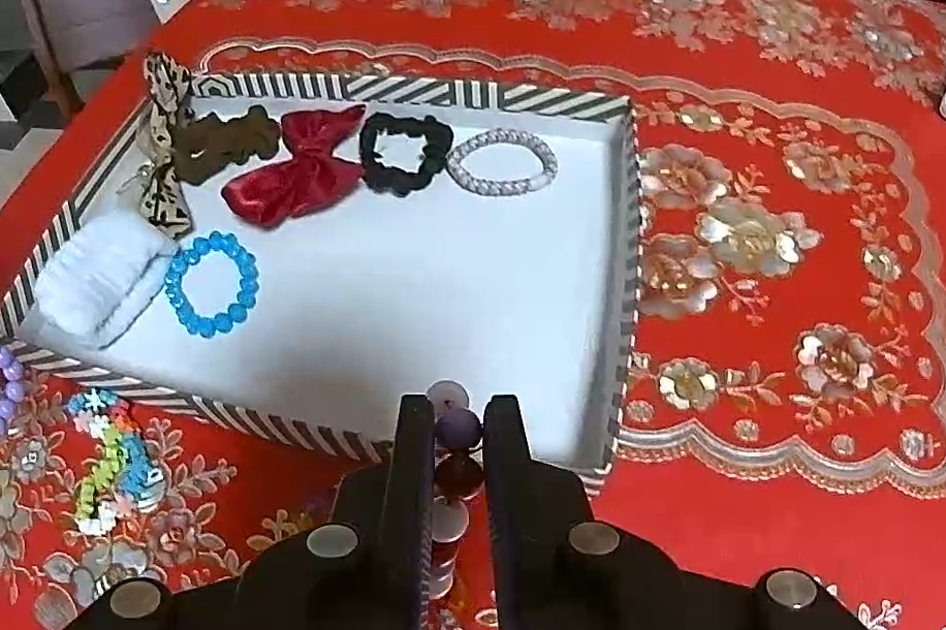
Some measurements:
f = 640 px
What's the grasp width for the black scrunchie, in m? Number only. -> 0.054
For this photo, is the red embroidered cloth or the black scrunchie closer to the camera? -> red embroidered cloth
Depth of the striped tray from the viewer, in m? Number only. -> 0.324
